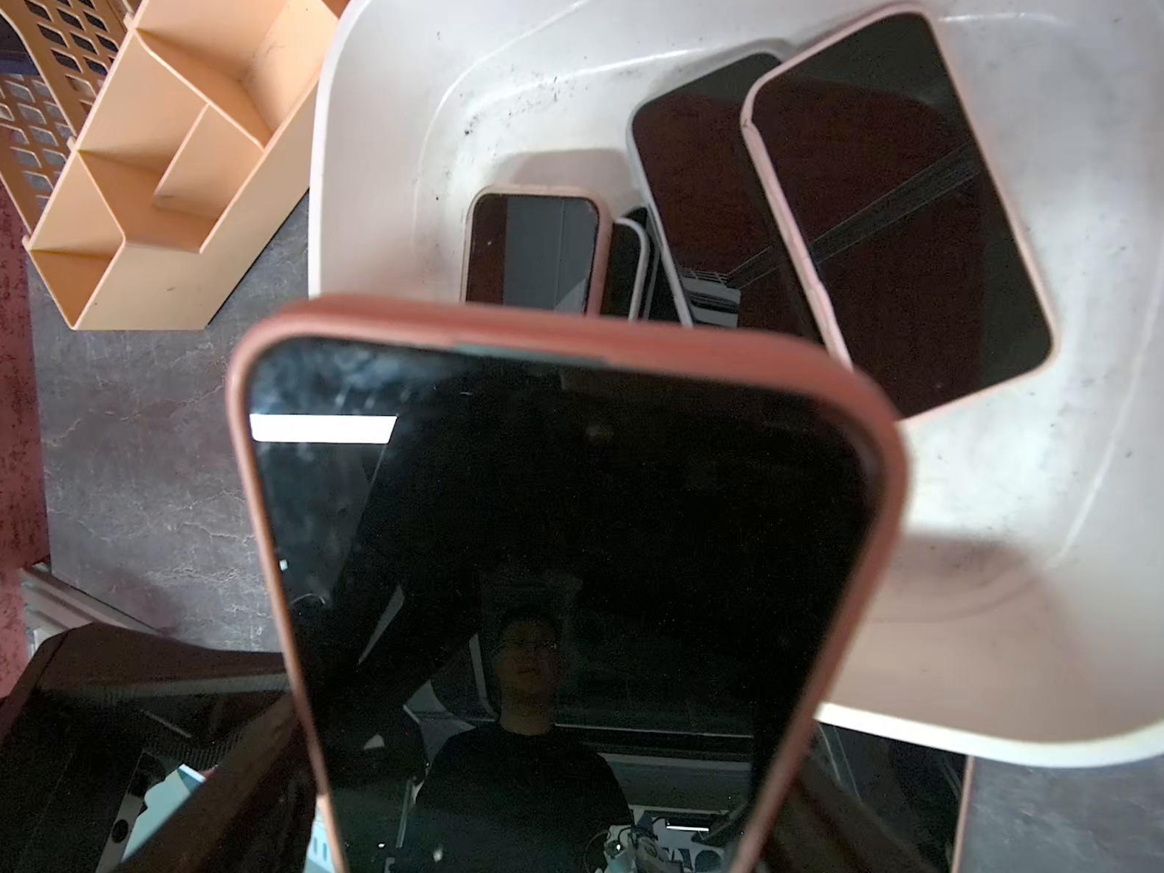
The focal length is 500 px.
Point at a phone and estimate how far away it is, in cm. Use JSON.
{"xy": [905, 241], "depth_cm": 20.8}
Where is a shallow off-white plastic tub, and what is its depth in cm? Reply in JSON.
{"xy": [1043, 648], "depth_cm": 18.9}
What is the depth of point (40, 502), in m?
0.591
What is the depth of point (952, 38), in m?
0.200
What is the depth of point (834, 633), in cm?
6.0
